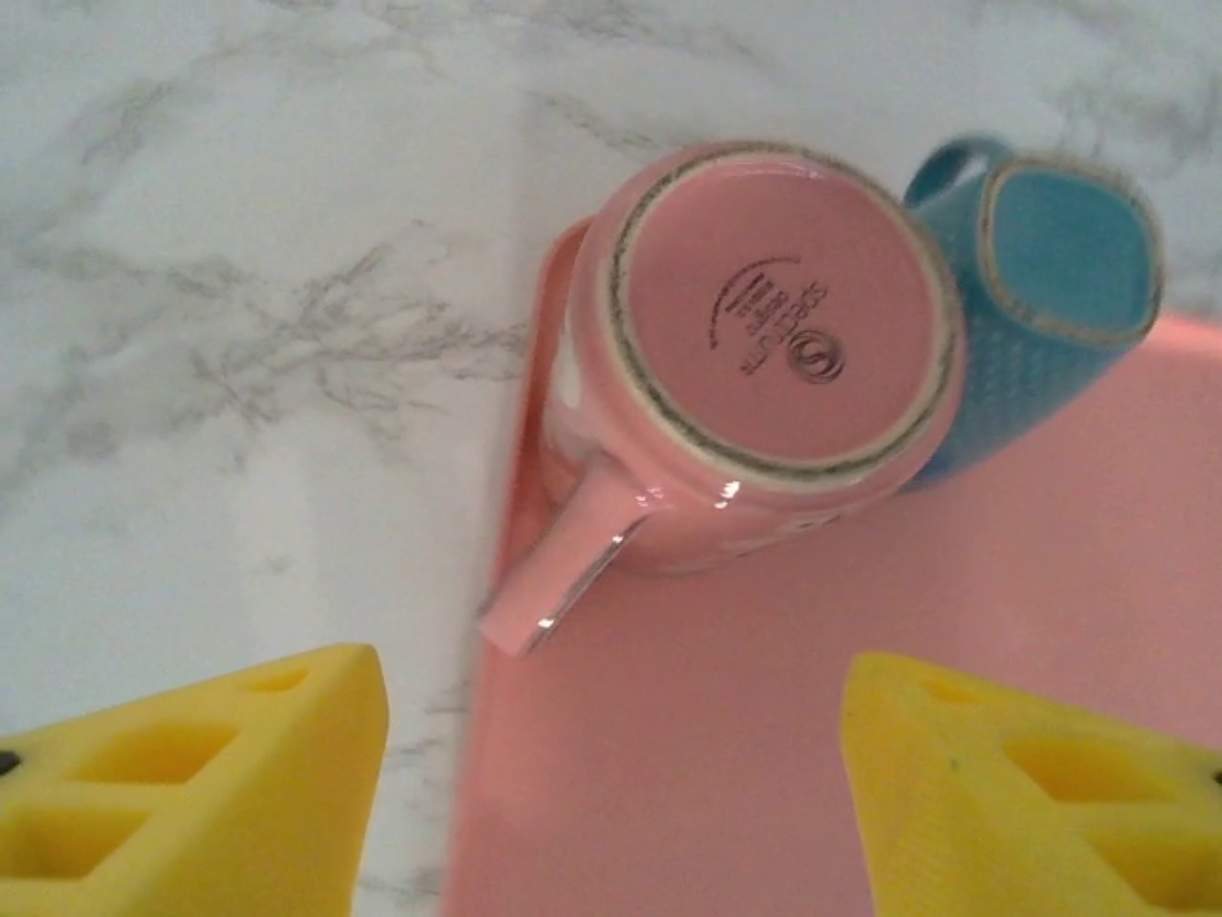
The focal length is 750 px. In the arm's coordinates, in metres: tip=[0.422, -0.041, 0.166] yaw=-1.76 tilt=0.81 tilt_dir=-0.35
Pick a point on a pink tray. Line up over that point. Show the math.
Pink tray: pixel (655, 772)
Where the gripper would land: (541, 679)
Error right in the image ≈ 0.037 m
Error up in the image ≈ -0.029 m
Image right, in the arm's axes = (cos(yaw), sin(yaw)) = (cos(-1.76), sin(-1.76)) = (-0.188, -0.982)
Image up, in the arm's axes = (-sin(yaw), cos(yaw)) = (0.982, -0.188)
Move = error right × image right + error up × image up = 0.037 × (-0.188, -0.982) + (-0.029) × (0.982, -0.188) = (-0.035, -0.031) m
New position = tip + move = (0.422, -0.041) + (-0.035, -0.031) = (0.387, -0.072) m
Length of the move = √((-0.035)² + (-0.031)²) = 0.047 m
Already lined up (within 0.02 m)? 0.047 ≥ 0.02, so no
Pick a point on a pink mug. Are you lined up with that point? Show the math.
Pink mug: pixel (757, 371)
Where the gripper would land: (541, 679)
Error right in the image ≈ 0.033 m
Error up in the image ≈ 0.059 m
Image right, in the arm's axes = (cos(yaw), sin(yaw)) = (cos(-1.76), sin(-1.76)) = (-0.188, -0.982)
Image up, in the arm's axes = (-sin(yaw), cos(yaw)) = (0.982, -0.188)
Move = error right × image right + error up × image up = 0.033 × (-0.188, -0.982) + 0.059 × (0.982, -0.188) = (0.052, -0.043) m
New position = tip + move = (0.422, -0.041) + (0.052, -0.043) = (0.474, -0.084) m
Length of the move = √(0.052² + (-0.043)²) = 0.067 m
Lined up (within 0.02 m)? 0.067 ≥ 0.02, so no
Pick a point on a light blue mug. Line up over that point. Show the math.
Light blue mug: pixel (1051, 239)
Where the gripper would land: (541, 679)
Error right in the image ≈ 0.114 m
Error up in the image ≈ 0.104 m
Image right, in the arm's axes = (cos(yaw), sin(yaw)) = (cos(-1.76), sin(-1.76)) = (-0.188, -0.982)
Image up, in the arm's axes = (-sin(yaw), cos(yaw)) = (0.982, -0.188)
Move = error right × image right + error up × image up = 0.114 × (-0.188, -0.982) + 0.104 × (0.982, -0.188) = (0.081, -0.132) m
New position = tip + move = (0.422, -0.041) + (0.081, -0.132) = (0.503, -0.173) m
Length of the move = √(0.081² + (-0.132)²) = 0.155 m
Already lined up (within 0.02 m)? 0.155 ≥ 0.02, so no
